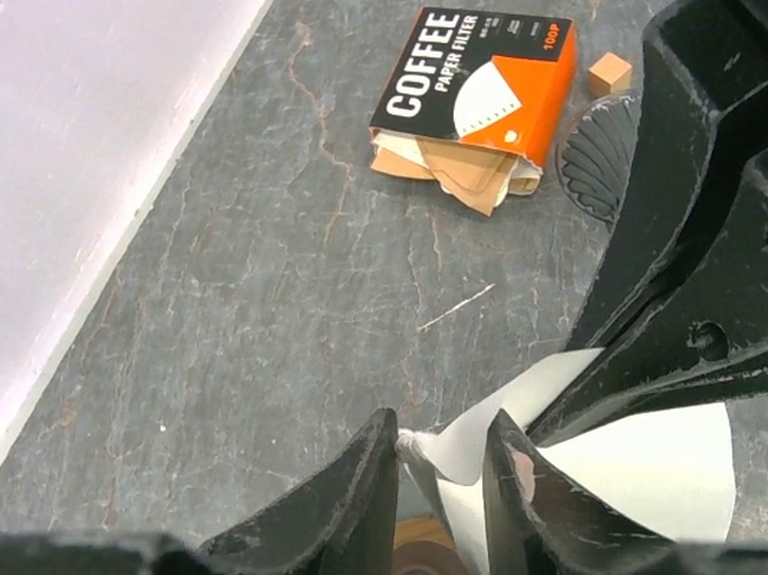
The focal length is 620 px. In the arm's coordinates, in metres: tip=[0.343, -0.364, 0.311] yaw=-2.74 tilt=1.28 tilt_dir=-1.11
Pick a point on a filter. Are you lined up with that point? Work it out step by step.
Filter: pixel (484, 102)
Spot straight below the gripper: (532, 537)
Offset right in the picture ≈ -0.012 m
Offset up in the picture ≈ 0.316 m
Picture right, in the arm's axes = (cos(yaw), sin(yaw)) = (cos(-2.74), sin(-2.74)) = (-0.920, -0.391)
Picture up, in the arm's axes = (-sin(yaw), cos(yaw)) = (0.391, -0.920)
Move = offset right · picture right + offset up · picture up = -0.012 · (-0.920, -0.391) + 0.316 · (0.391, -0.920) = (0.135, -0.286) m
Goal = tip + move = (0.343, -0.364) + (0.135, -0.286) = (0.478, -0.650) m
Length of the move = √(0.135² + (-0.286)²) = 0.316 m
Lined up (within 0.02 m)? 0.316 ≥ 0.02, so no
